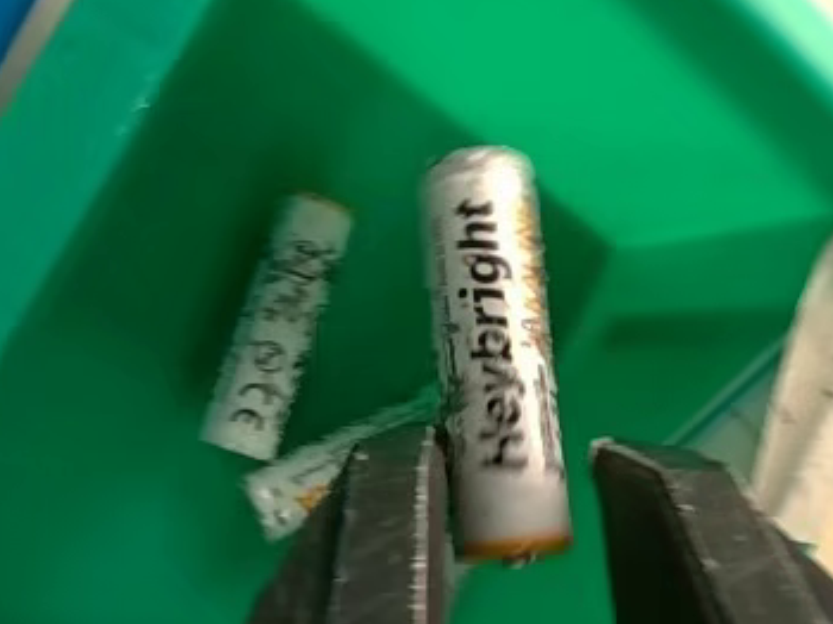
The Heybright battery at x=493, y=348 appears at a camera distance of 110 mm.
